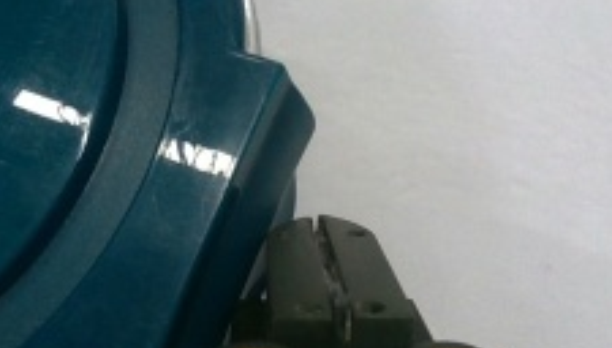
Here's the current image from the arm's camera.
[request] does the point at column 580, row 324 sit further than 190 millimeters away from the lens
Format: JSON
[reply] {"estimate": false}
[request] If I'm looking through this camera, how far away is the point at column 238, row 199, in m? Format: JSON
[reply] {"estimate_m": 0.08}
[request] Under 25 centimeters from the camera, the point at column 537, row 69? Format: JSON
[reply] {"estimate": true}
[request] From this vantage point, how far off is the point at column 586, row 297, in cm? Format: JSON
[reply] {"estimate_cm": 14}
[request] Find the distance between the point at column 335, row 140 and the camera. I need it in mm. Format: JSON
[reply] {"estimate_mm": 163}
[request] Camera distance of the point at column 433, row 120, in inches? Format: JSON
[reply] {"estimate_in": 6}
